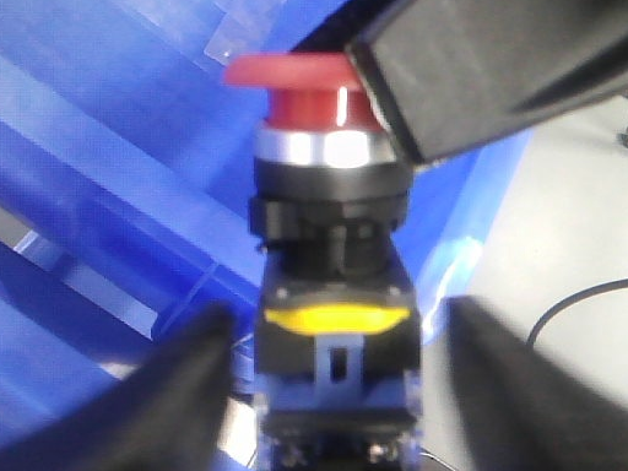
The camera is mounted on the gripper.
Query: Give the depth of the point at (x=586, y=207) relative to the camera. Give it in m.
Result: 1.3
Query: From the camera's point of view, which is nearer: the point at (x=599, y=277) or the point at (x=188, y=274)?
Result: point at (x=188, y=274)
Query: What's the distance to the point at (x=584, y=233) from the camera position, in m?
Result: 1.3
